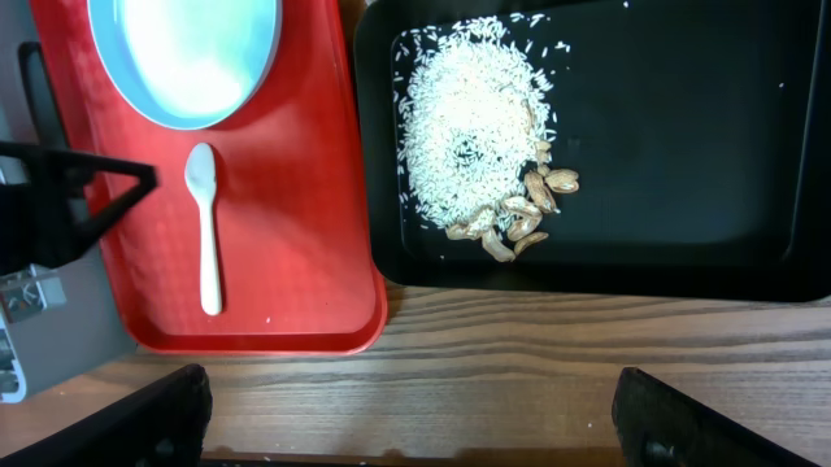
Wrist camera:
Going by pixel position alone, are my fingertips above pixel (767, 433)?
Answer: Yes.
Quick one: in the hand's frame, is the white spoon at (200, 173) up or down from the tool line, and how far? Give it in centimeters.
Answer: It's 3.4 cm down.
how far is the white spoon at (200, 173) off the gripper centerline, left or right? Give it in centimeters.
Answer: Just about 18.6 cm left.
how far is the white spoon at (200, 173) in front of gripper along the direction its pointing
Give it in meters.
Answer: Around 0.282 m forward.
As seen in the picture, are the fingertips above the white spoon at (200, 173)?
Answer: No.
